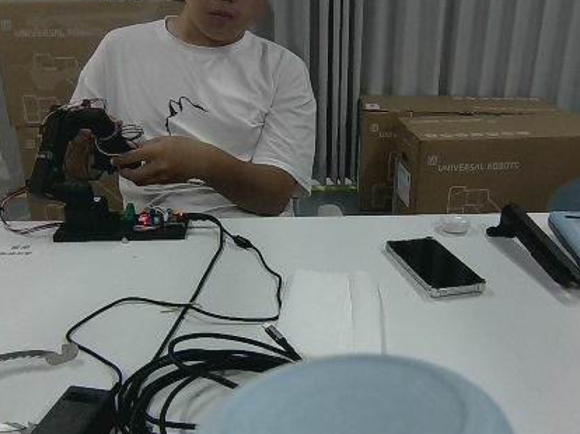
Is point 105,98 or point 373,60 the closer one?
point 105,98

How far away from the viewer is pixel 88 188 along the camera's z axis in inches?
39.72

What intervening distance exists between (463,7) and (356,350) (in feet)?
9.258

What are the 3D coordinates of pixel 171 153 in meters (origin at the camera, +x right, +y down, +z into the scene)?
(-0.216, -0.116, 1.206)

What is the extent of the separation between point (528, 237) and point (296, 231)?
349mm

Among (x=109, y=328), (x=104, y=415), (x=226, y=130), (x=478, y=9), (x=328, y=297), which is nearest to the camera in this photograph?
(x=104, y=415)

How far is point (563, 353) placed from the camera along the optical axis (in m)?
0.709

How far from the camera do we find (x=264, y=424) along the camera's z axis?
10.6 cm

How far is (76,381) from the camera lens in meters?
0.666

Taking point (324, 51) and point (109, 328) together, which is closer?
point (109, 328)

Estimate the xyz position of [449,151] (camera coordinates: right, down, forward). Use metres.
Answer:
(0.618, -0.253, 2.538)

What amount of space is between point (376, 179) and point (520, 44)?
3.325 feet

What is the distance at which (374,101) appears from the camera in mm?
3165

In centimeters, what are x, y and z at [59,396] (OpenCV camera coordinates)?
(-22.9, 17.9, 64.4)

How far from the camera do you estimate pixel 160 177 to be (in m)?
1.214

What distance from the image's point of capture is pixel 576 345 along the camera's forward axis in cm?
72.4

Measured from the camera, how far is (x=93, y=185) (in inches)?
41.84

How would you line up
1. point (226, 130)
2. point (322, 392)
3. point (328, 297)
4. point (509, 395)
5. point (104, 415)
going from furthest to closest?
1. point (226, 130)
2. point (328, 297)
3. point (509, 395)
4. point (104, 415)
5. point (322, 392)

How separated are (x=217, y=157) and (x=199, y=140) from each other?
0.161 feet

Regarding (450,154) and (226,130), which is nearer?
(226,130)

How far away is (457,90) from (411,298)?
8.831 feet

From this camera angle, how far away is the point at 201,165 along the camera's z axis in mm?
1244

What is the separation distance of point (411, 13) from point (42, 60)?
1.687 m
